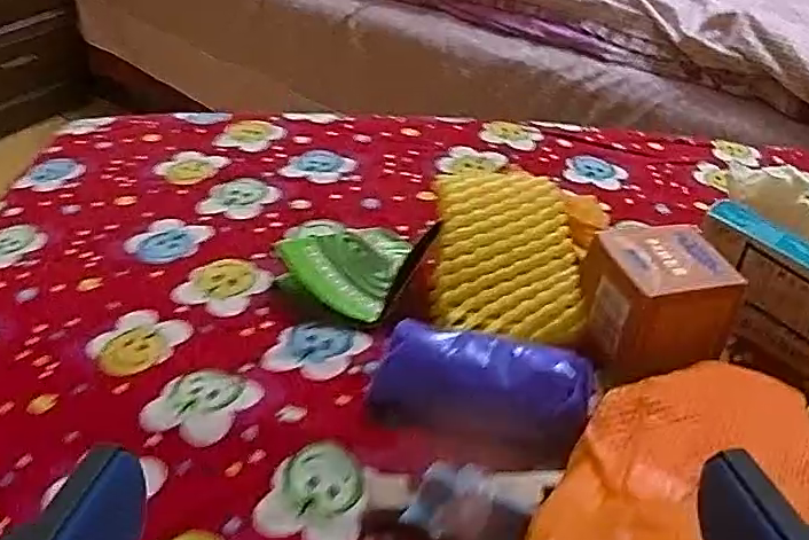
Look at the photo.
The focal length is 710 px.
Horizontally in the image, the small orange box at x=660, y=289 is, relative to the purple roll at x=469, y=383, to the right.
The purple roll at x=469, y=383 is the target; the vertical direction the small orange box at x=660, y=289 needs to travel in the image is down.
